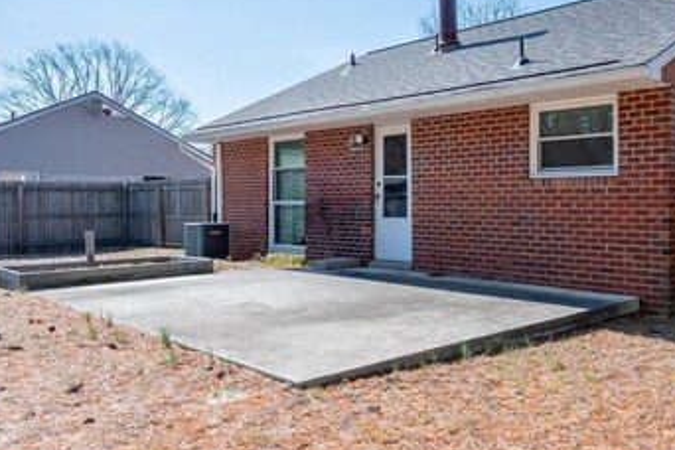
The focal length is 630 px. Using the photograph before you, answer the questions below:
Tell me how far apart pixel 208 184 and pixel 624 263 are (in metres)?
11.1

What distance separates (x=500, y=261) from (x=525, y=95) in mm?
2220

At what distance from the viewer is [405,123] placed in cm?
953

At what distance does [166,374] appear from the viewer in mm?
4664

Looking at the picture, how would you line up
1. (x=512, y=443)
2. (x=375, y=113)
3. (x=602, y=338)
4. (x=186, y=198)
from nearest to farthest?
(x=512, y=443), (x=602, y=338), (x=375, y=113), (x=186, y=198)

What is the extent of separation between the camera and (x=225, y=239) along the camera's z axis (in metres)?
13.3

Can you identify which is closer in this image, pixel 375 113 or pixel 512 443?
pixel 512 443

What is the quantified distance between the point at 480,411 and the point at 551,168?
4.76 meters

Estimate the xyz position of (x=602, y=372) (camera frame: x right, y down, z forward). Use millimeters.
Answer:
(1914, 1066, 4349)

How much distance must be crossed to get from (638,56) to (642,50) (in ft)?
0.73

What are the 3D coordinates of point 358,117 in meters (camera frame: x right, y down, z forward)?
(0.35, -1.66, 9.73)

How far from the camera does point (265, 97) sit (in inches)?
565

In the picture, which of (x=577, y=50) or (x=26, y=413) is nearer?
(x=26, y=413)

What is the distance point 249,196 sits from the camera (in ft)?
43.0

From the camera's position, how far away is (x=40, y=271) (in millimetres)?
9732

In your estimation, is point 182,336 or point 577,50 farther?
point 577,50

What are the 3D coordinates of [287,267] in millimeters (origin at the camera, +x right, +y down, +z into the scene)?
(-761, 679, 10671)

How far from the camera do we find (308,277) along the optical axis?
8.99m

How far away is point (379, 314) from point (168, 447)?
3.07 m

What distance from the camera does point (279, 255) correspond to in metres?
12.2

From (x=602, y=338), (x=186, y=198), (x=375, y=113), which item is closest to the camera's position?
(x=602, y=338)

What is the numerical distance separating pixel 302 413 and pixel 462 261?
539 centimetres

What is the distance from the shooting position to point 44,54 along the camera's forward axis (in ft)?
124
